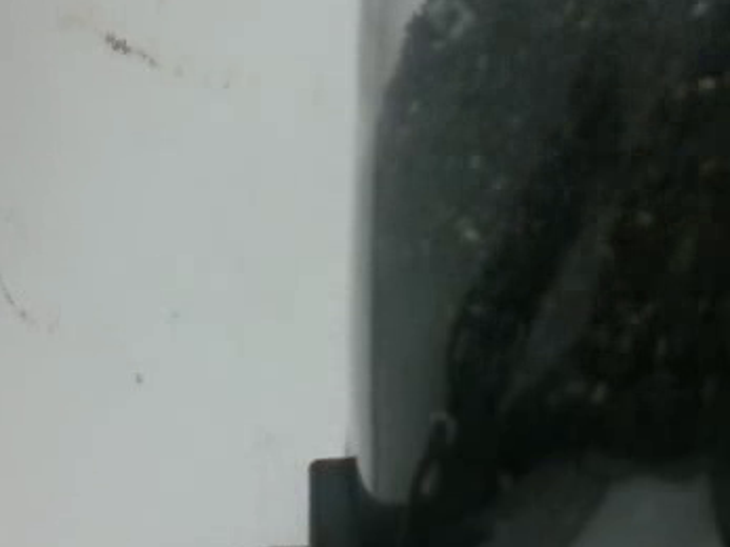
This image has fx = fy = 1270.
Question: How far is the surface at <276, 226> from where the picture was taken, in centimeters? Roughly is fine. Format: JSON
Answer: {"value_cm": 43}

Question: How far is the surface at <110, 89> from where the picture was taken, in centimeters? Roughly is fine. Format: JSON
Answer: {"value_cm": 50}

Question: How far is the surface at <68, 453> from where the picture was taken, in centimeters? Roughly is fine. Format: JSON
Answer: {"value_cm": 49}

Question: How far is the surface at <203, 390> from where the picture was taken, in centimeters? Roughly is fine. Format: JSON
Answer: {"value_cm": 44}

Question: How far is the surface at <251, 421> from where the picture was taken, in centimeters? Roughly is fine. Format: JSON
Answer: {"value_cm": 42}

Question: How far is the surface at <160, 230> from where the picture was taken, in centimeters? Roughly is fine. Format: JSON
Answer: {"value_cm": 47}

